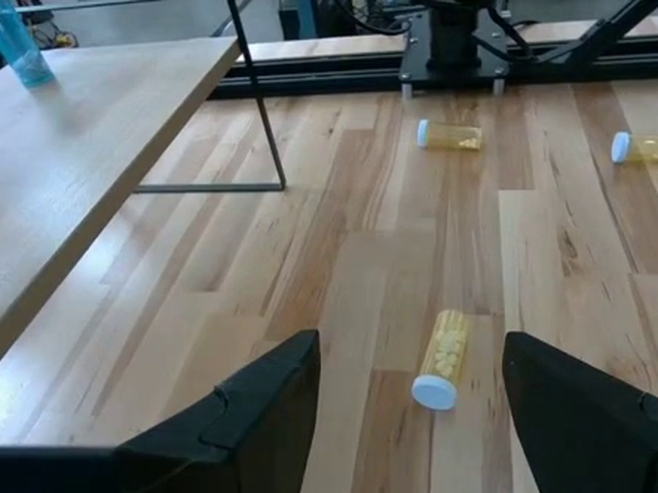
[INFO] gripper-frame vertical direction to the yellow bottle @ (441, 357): down
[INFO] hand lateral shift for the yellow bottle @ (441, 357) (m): 0.03 right
